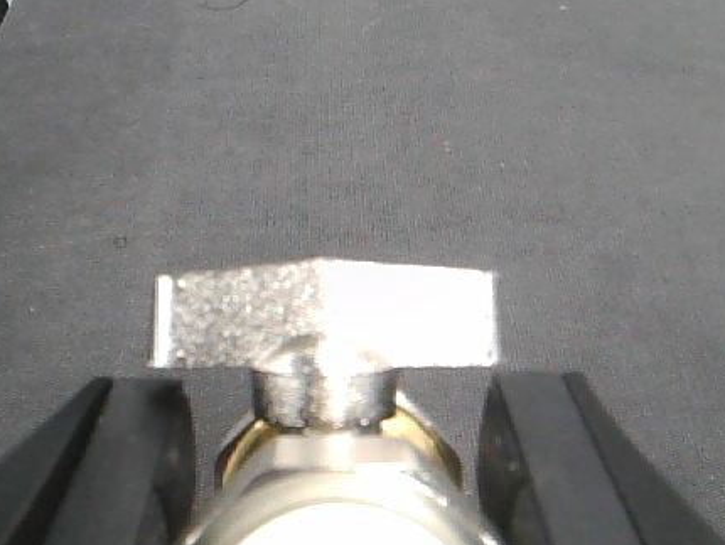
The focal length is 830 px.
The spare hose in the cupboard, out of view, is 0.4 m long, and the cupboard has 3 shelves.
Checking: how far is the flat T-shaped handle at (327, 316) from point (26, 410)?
It comes to 34.5 centimetres.

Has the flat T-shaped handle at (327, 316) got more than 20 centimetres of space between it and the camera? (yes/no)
No.

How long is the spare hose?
0.4 m

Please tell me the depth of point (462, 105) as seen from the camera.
It's about 56.3 centimetres away.

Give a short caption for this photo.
Gripper at a small valve

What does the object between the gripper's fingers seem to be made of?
It seems to be made of shiny metal.

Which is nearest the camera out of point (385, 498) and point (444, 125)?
Point (385, 498) is nearer the lens.

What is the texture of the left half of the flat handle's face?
Rough and speckled

